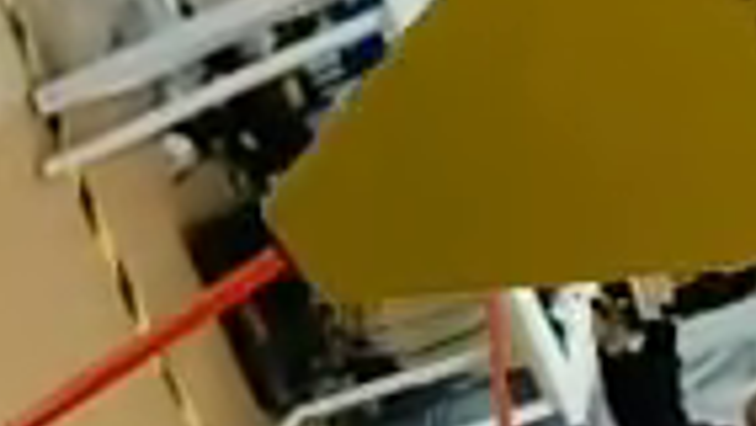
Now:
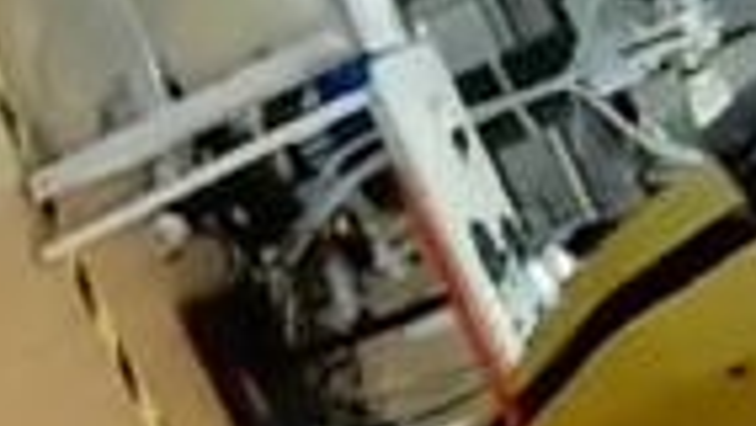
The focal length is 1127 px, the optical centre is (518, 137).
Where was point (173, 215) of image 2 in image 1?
[179, 136]
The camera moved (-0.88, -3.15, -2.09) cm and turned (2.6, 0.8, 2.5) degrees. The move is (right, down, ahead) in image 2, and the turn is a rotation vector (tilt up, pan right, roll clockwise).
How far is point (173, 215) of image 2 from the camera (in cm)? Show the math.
In image 1: (179, 136)
Lens distortion: too large to triangulate
Depth ≈ 247.5 cm
